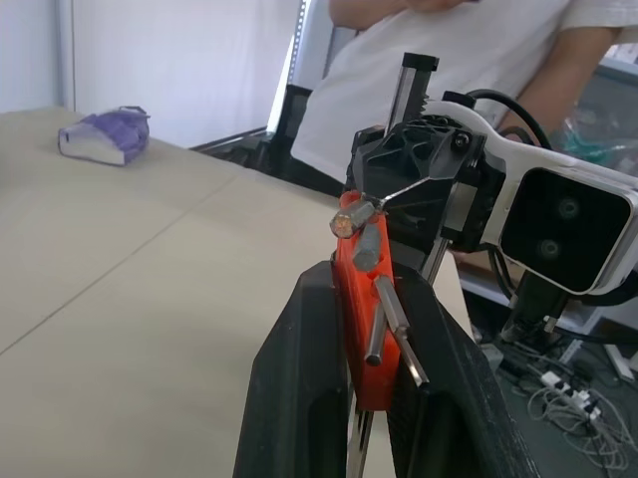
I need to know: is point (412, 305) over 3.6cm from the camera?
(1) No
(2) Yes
(2)
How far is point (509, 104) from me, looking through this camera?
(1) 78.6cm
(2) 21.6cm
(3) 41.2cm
(2)
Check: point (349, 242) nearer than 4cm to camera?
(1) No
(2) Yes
(1)
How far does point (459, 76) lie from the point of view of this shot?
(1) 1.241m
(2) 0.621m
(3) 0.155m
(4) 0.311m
(2)
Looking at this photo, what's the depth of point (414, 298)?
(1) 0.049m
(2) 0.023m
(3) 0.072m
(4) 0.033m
(3)
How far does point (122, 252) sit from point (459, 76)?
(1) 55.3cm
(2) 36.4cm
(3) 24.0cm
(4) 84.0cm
(1)
